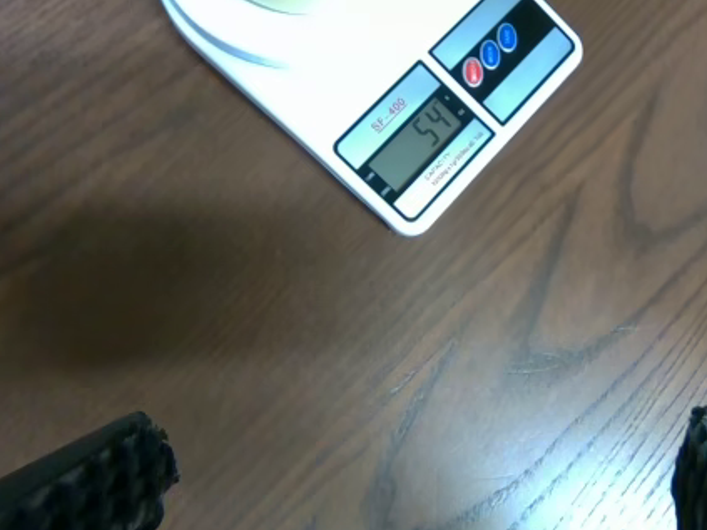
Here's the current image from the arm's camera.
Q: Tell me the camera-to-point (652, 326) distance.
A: It's 0.275m away.
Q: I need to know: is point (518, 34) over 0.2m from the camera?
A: yep
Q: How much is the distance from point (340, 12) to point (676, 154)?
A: Straight line: 0.203m.
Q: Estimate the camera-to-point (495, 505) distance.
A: Looks like 0.261m.
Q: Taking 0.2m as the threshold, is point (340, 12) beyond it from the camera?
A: yep
